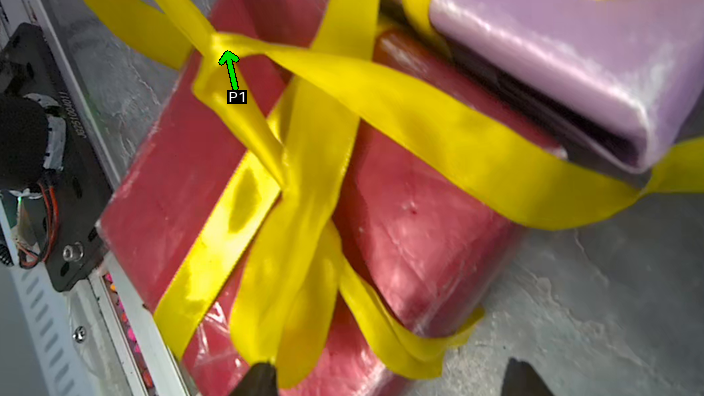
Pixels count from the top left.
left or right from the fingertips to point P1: Left
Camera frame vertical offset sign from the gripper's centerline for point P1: Up
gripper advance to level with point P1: 6.5 cm
